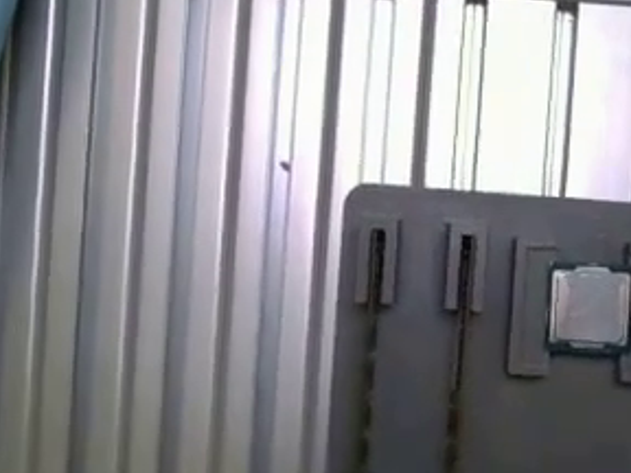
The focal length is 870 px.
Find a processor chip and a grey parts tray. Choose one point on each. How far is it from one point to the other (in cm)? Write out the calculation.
Processor chip: at (594, 294), depth ≈ 35.6 cm
Grey parts tray: at (579, 414), depth ≈ 36.8 cm
Difference in the image plane ≈ 5.2 cm
Depth difference = 36.8 − 35.6 = 1.2 cm
Straight-line distance = √(difference in the image plane² + depth difference²) = √(5.2² + 1.2²) = 5.3 cm
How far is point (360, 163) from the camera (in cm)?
37.3
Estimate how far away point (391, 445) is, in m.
0.37
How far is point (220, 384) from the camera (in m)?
0.38
